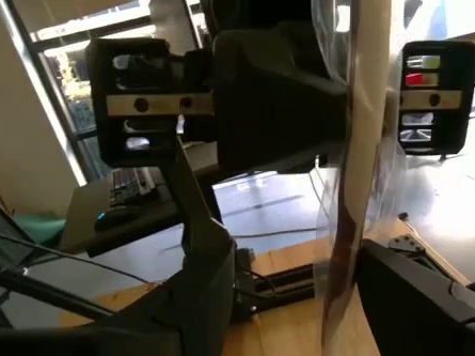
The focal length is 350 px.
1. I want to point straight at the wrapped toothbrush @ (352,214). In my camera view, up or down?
up
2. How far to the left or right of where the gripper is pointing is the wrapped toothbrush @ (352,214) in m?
right by 0.013
